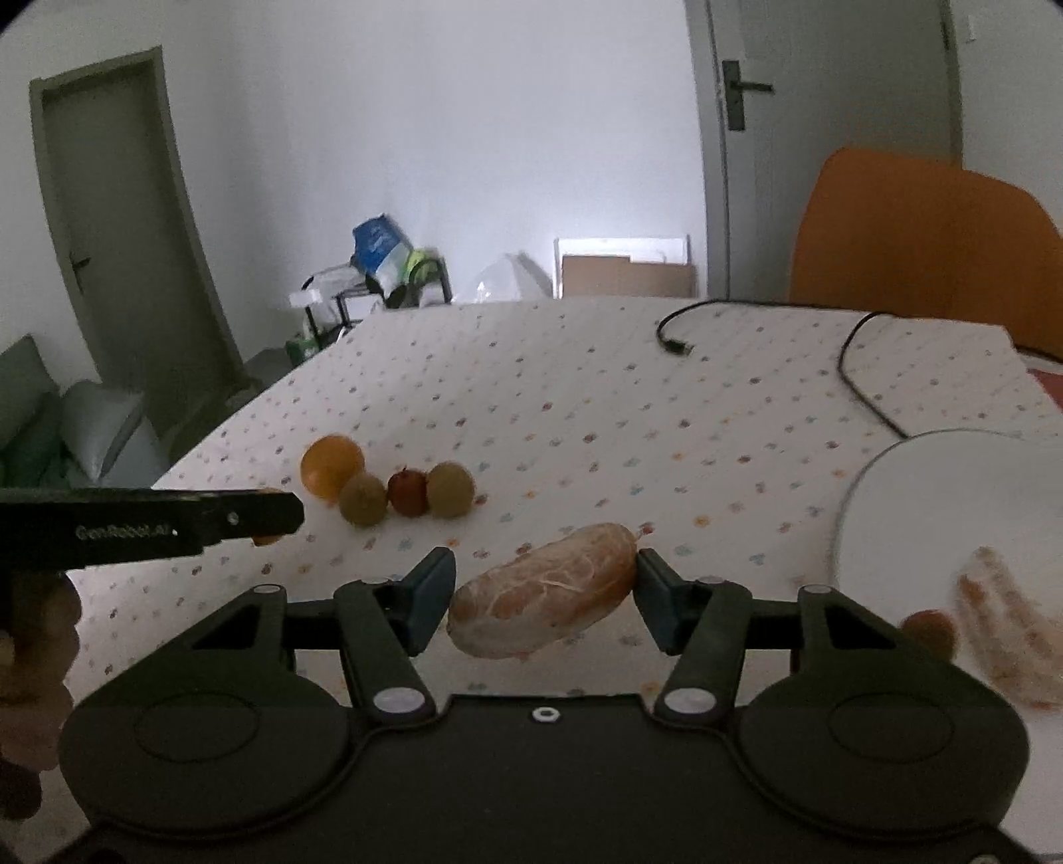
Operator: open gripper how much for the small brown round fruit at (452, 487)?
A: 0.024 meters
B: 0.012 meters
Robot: A
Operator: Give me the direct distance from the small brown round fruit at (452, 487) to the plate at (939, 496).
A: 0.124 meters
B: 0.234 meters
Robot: B
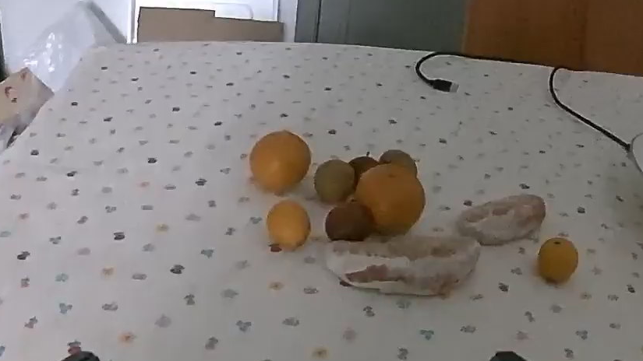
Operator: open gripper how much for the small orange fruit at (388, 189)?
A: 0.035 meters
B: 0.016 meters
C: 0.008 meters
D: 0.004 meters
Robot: A
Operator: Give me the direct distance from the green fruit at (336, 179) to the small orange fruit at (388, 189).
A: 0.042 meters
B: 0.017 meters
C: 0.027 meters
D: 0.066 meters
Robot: A
